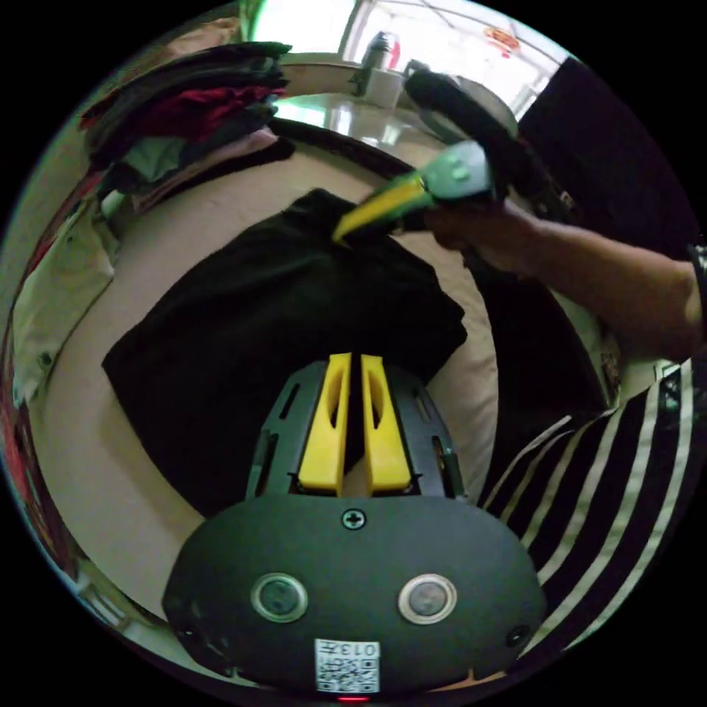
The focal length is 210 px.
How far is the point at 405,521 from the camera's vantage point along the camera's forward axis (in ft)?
0.14

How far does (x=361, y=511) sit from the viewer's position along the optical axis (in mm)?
47
